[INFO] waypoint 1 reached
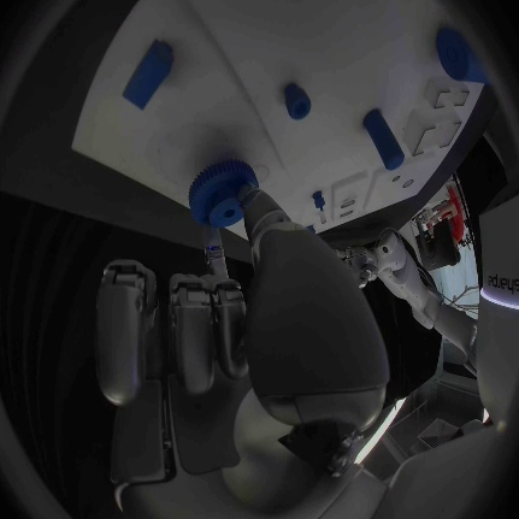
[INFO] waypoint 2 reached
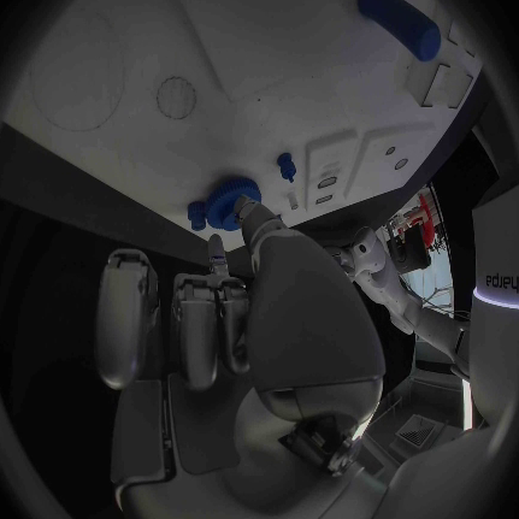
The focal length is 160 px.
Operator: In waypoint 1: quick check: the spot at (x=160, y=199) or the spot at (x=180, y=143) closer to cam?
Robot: spot at (x=180, y=143)
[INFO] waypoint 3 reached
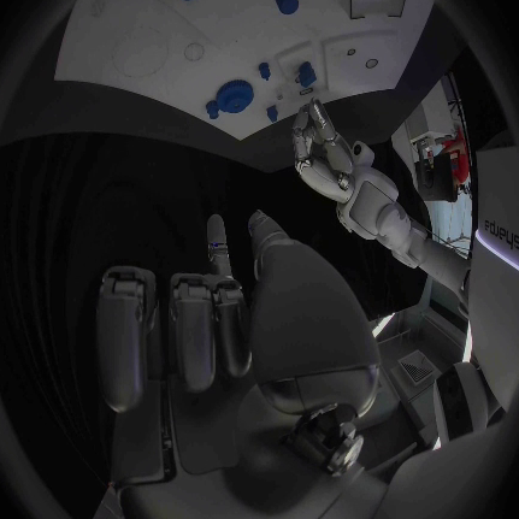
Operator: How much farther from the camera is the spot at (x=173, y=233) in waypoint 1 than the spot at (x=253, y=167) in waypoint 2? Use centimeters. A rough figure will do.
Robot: 9
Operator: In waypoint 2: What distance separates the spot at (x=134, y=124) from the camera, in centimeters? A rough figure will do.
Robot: 7
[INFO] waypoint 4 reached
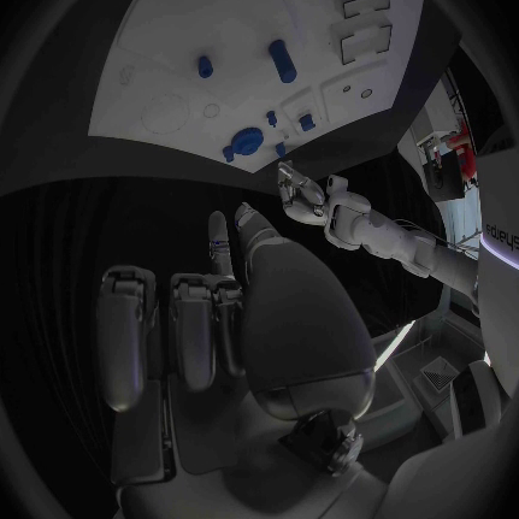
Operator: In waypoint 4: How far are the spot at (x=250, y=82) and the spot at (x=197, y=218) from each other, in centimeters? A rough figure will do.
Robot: 76
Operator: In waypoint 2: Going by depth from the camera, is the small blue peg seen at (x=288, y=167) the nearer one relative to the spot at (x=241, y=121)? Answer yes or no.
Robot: No.
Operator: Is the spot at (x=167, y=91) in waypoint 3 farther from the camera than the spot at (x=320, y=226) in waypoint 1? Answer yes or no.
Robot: No.
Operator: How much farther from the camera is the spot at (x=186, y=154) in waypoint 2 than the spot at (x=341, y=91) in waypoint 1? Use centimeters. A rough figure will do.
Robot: 3
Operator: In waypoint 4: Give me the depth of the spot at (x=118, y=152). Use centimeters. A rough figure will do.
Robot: 16
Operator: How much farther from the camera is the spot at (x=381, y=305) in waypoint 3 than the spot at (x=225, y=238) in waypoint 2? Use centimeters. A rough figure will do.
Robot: 84
